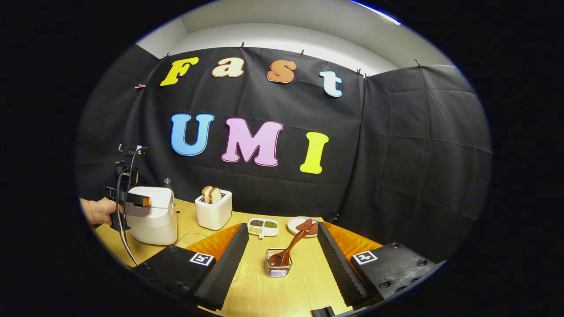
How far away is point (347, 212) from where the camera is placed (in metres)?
0.911

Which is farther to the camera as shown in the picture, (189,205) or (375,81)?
(375,81)

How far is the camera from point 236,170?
0.872m

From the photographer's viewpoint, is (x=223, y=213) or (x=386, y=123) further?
(x=386, y=123)

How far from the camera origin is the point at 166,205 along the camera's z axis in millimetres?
370

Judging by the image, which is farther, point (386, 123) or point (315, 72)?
point (315, 72)

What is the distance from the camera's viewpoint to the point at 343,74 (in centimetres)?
90.8

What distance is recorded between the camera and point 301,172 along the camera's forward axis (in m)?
0.920

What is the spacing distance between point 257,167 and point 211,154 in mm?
318

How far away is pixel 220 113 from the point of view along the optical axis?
2.692ft

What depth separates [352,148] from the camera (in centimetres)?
95.9

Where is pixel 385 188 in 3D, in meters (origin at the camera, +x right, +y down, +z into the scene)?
(0.635, 0.194, 0.691)

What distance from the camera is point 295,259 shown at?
42.1 cm

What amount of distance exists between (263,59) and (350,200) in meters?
1.388

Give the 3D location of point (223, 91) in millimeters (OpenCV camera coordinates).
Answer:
(-408, -543, 804)

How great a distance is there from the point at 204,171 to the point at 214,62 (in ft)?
3.036

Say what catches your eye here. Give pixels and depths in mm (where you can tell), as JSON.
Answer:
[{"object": "white toaster", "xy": [213, 211], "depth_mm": 537}, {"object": "wooden spoon", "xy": [299, 236], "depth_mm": 385}, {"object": "clear chopstick holder", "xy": [277, 268]}, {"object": "wooden table", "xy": [264, 294]}]

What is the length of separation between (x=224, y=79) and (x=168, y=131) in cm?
56.7
